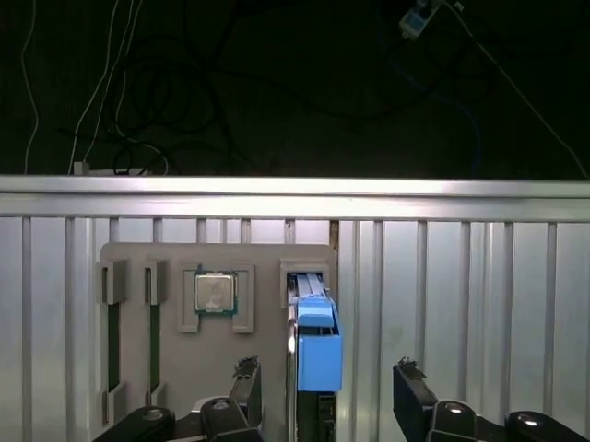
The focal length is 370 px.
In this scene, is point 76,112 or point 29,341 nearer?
point 29,341

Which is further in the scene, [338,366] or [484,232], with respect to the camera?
[484,232]

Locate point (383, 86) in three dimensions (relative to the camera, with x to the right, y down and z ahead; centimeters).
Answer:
(27.8, -44.2, 114.8)

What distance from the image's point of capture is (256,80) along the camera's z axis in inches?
45.24

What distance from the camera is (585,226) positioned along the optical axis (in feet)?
1.081

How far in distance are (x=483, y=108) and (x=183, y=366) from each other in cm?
119.6

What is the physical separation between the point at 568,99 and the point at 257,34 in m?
1.013

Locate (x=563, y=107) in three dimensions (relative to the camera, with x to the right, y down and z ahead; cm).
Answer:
(86.2, -38.0, 115.6)

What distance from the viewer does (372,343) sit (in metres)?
0.330

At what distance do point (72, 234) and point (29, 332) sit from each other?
0.098 metres

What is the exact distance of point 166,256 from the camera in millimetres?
318

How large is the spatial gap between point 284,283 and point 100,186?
188 mm

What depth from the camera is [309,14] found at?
113.6 cm

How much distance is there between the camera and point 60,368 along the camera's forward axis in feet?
1.077

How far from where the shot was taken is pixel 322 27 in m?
1.139

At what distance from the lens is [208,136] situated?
3.805 ft

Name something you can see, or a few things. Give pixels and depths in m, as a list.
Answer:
- processor chip (214, 294): 0.308 m
- disk (313, 354): 0.170 m
- grey fixture plate (176, 368): 0.321 m

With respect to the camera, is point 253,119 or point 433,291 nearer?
point 433,291
